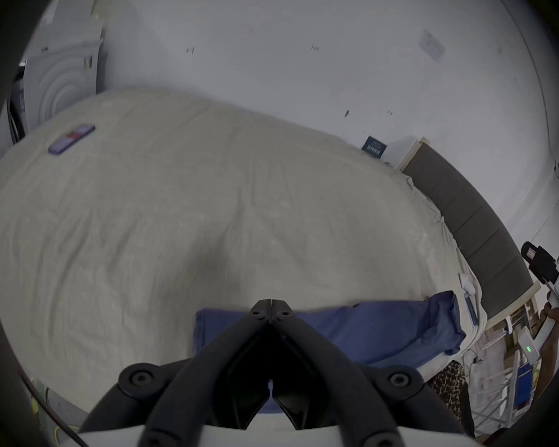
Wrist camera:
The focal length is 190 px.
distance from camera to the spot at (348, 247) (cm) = 40.2
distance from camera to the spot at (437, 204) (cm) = 85.1
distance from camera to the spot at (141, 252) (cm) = 22.1
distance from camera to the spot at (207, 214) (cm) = 31.2
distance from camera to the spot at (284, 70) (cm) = 80.1
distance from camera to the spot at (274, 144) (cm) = 61.3
